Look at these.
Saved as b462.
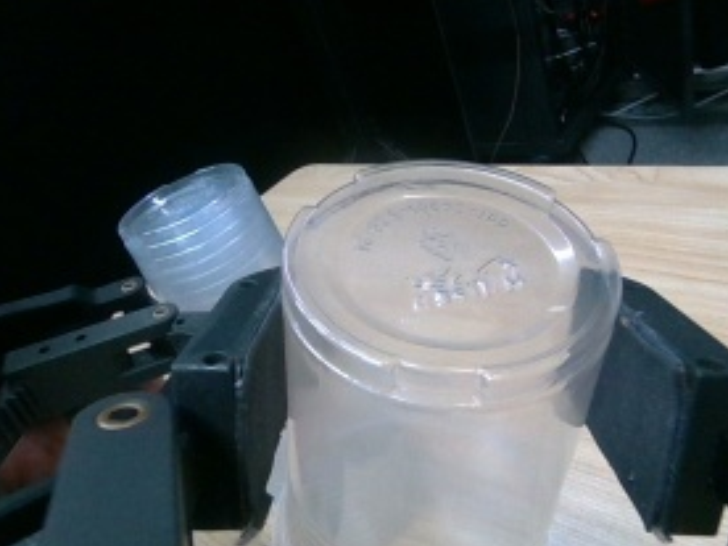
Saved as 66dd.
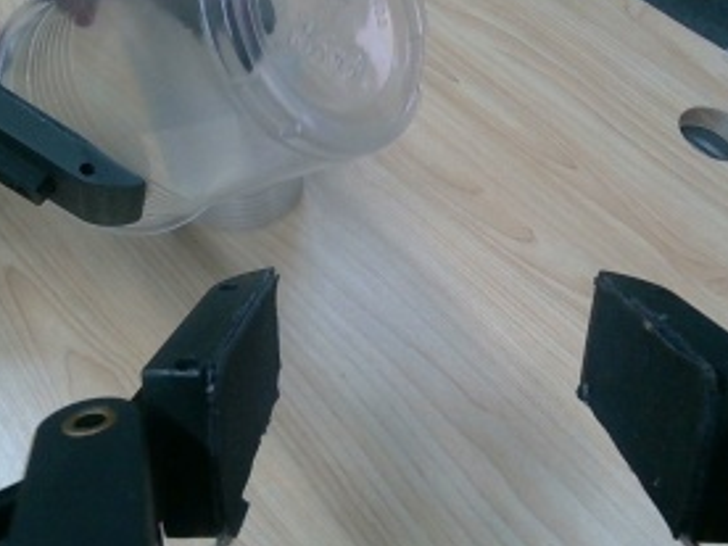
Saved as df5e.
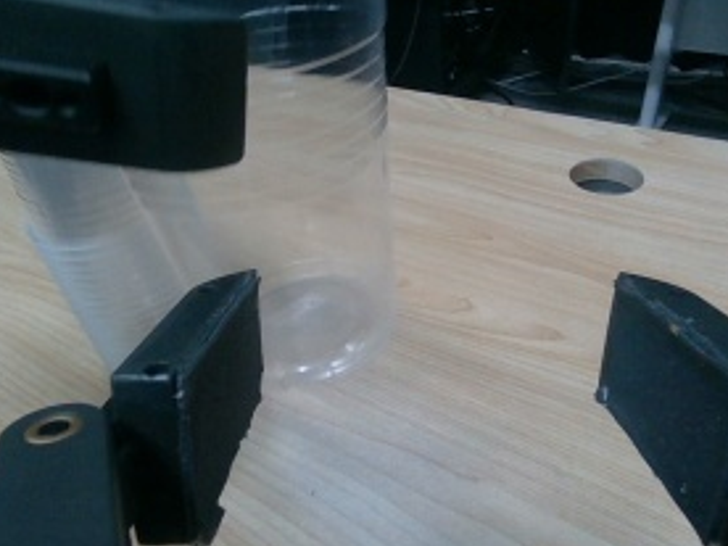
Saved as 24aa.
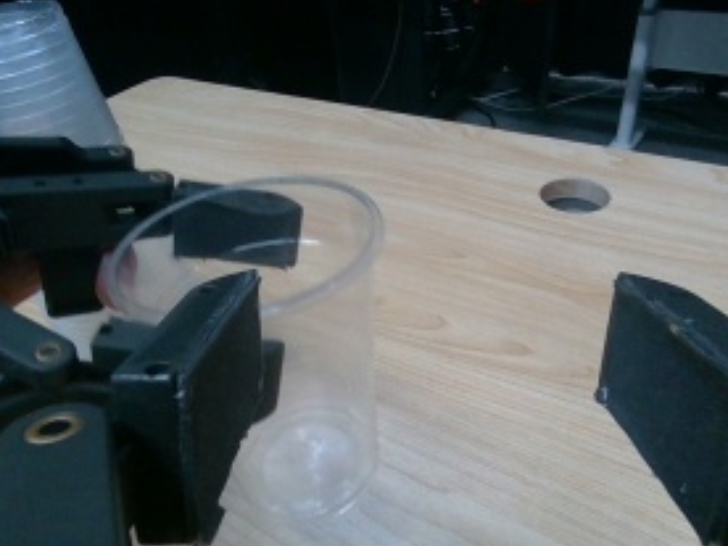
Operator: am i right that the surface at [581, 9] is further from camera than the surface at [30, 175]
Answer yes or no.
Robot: Yes.
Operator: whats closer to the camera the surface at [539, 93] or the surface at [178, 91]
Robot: The surface at [178, 91].
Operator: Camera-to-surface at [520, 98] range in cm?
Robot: 202.0 cm.
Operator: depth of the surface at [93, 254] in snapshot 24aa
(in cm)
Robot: 18.9 cm.
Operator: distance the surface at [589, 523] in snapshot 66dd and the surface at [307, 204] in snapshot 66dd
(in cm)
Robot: 21.0 cm.
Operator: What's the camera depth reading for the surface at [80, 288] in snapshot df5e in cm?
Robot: 24.6 cm.
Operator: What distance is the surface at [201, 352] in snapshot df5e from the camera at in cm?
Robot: 7.5 cm.
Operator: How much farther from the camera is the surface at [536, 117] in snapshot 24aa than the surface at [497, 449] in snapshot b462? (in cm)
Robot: 182.4 cm.
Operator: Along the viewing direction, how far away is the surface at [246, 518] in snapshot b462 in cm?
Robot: 7.4 cm.
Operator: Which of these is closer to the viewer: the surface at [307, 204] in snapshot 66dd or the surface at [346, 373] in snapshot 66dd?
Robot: The surface at [346, 373] in snapshot 66dd.
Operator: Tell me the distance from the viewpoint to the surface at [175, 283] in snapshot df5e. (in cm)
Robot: 25.7 cm.
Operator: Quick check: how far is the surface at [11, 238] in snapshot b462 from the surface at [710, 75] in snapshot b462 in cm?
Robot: 204.5 cm.
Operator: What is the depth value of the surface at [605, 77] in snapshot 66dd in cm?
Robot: 39.7 cm.
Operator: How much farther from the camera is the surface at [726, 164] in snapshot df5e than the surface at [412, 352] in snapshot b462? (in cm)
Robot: 32.7 cm.
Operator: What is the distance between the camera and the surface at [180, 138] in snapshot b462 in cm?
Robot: 127.7 cm.
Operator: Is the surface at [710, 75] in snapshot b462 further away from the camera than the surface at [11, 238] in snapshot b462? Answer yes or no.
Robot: Yes.
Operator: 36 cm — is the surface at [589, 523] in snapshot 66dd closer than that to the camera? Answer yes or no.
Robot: Yes.
